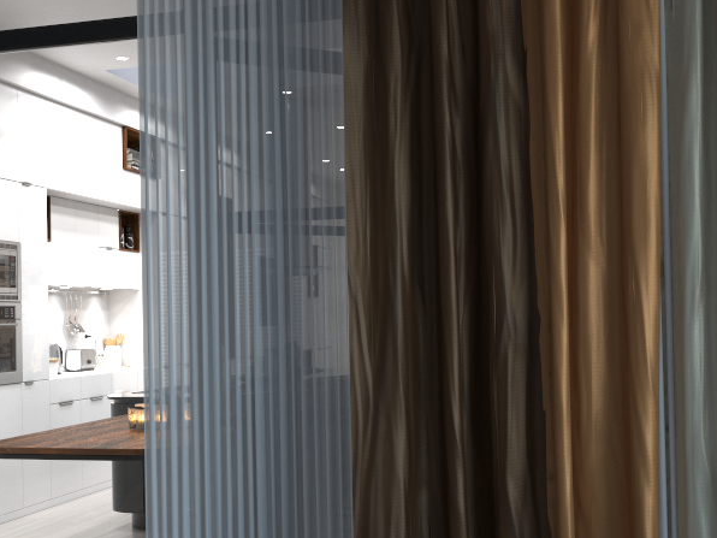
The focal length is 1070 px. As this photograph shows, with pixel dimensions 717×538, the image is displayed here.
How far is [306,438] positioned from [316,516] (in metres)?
0.17

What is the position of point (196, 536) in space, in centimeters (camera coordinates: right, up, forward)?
(-37, -61, 239)

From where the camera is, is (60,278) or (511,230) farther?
(60,278)

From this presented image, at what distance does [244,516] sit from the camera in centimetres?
238

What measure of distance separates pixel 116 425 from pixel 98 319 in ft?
13.4

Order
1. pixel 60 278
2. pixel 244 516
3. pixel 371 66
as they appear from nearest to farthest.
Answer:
1. pixel 371 66
2. pixel 244 516
3. pixel 60 278

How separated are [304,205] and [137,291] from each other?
7811 mm

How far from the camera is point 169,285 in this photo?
7.99ft

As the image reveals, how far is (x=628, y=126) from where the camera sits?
7.01 ft

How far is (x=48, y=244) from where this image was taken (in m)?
8.37

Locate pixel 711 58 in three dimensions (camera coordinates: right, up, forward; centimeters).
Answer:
(70, 42, 216)

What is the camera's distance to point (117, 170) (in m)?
9.11

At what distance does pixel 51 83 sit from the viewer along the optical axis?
7.99 metres

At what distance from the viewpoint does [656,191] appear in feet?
6.95

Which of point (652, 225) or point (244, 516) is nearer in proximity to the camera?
point (652, 225)

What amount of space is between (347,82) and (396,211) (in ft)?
0.94

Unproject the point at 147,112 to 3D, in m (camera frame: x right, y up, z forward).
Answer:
(-0.49, 0.36, 2.47)

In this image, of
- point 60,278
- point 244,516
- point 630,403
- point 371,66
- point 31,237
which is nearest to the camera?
point 630,403

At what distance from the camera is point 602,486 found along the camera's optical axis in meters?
2.14

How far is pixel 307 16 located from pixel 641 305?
0.96 m

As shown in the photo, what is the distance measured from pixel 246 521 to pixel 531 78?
1.15 metres

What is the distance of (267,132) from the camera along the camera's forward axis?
2.40 metres

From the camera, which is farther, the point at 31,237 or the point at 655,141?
the point at 31,237
